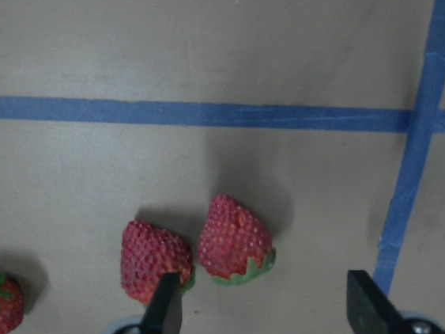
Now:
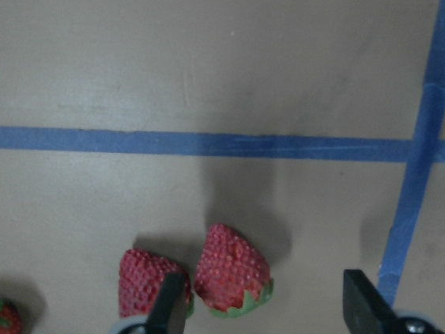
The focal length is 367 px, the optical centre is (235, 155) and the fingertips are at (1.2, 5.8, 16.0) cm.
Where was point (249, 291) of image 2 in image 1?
[253, 258]
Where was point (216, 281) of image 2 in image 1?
[220, 248]
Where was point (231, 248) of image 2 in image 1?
[235, 217]
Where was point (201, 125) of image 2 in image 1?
[204, 95]
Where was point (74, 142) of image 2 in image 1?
[78, 112]
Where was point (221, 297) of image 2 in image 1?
[224, 264]
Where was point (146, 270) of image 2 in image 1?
[148, 241]
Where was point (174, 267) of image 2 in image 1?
[176, 239]
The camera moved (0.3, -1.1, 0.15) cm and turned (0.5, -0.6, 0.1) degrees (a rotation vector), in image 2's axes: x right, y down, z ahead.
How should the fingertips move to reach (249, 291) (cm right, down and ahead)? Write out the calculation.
Same point in image 1: (253, 258)
Lens distortion: small
Without the rotation = (253, 258) rotated by (-0.5, 0.6, -0.1) degrees = (257, 261)
Parallax in y = 261 − 291 = -30 px
Pixels from centre = 261 − 155 = 106 px
Depth = (focal length × move down − pixels from centre × move ahead) / parallax = (367 × (-1.1) − 106 × 0.15) / (-30) = (-403.7 − 15.9) / (-30) = -419.6 / (-30) = 14.0 cm
Right of the camera = (x − centre x) × depth / focal length = (249 − 235) × 14.0 / 367 = 0.5 cm
Down from the camera = (y − centre y) × depth / focal length = (291 − 155) × 14.0 / 367 = 5.2 cm
Offset = (right, down, depth) − fingertips = (0.5, 5.2, 14.0) − (1.2, 5.8, 16.0) = (-0.7, -0.6, -2.0) cm
Would closing now pinch that exact spot? yes
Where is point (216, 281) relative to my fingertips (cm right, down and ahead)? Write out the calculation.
Same point in image 1: (220, 248)
Lens distortion: small
Without the rotation = (220, 248) rotated by (-0.5, 0.6, -0.1) degrees = (224, 251)
Parallax in y = 251 − 281 = -30 px
Pixels from centre = 251 − 155 = 96 px
Depth = (focal length × move down − pixels from centre × move ahead) / parallax = (367 × (-1.1) − 96 × 0.15) / (-30) = (-403.7 − 14.4) / (-30) = -418.1 / (-30) = 13.9 cm
Right of the camera = (x − centre x) × depth / focal length = (216 − 235) × 13.9 / 367 = -0.7 cm
Down from the camera = (y − centre y) × depth / focal length = (281 − 155) × 13.9 / 367 = 4.8 cm
Offset = (right, down, depth) − fingertips = (-0.7, 4.8, 13.9) − (1.2, 5.8, 16.0) = (-1.9, -1.0, -2.1) cm
Would closing now pinch that exact spot? maybe
